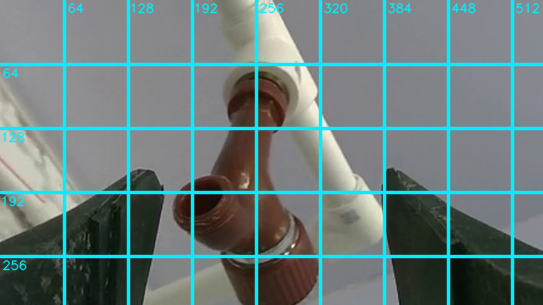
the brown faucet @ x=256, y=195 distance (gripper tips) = 2 centimetres
